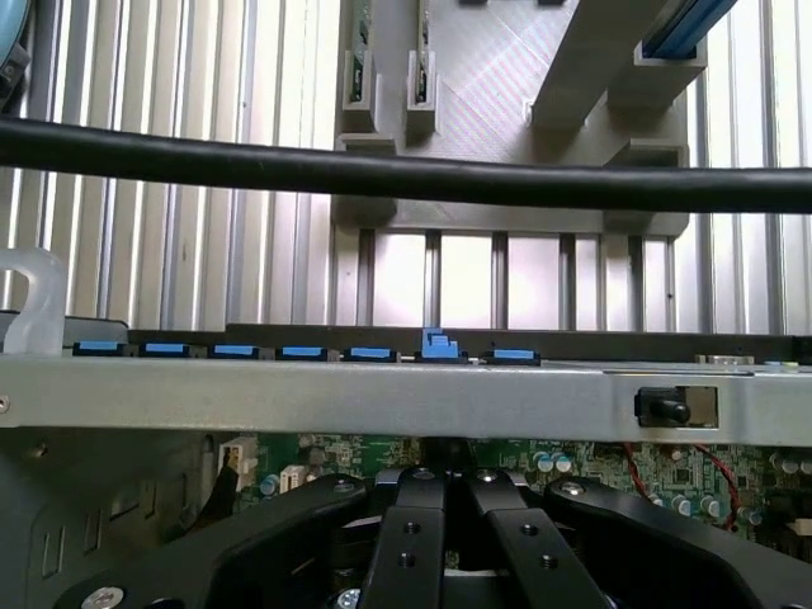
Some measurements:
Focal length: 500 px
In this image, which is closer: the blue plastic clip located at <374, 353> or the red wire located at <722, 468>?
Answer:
the blue plastic clip
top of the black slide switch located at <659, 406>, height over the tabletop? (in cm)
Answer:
roughly 17.8 cm
